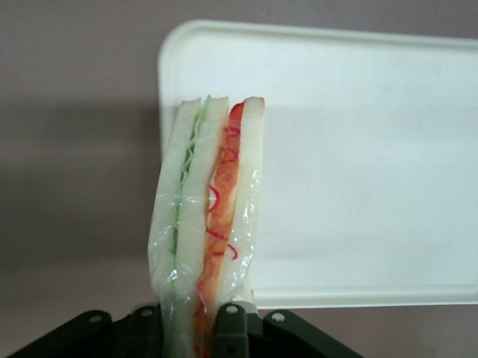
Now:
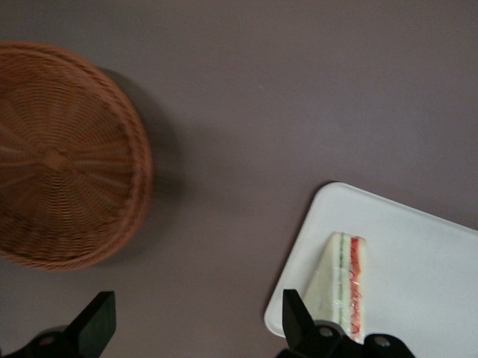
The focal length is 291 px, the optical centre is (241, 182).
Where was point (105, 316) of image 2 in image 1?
on the gripper
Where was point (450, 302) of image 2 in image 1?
[442, 182]
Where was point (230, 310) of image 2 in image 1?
[121, 296]
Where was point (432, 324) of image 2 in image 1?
[422, 223]
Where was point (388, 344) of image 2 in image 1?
on the gripper
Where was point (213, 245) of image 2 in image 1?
[44, 210]
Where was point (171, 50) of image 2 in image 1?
out of view
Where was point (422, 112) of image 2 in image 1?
out of view
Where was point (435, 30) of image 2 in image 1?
out of view
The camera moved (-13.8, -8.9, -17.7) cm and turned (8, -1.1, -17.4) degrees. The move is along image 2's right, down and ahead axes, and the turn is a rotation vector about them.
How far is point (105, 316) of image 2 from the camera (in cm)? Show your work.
Same point in image 1: it moves with the camera, so can't triangulate
Depth by eye ≈ 13.1 cm
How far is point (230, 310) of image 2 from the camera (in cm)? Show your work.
Same point in image 1: (121, 296)
Lens distortion: small
Corrected for the turn = (121, 296) rotated by (-8, 1.1, 17.4) degrees = (85, 300)
Shift in x = 85 − 230 = -145 px
Pixels from centre = 85 − 241 = -156 px
Depth = (focal length × move right − pixels from centre × move ahead) / shift = (291 × (-13.8) − (-156) × (-17.7)) / (-145) = (-4015.8 − 2761.2) / (-145) = -6777 / (-145) = 46.7 cm
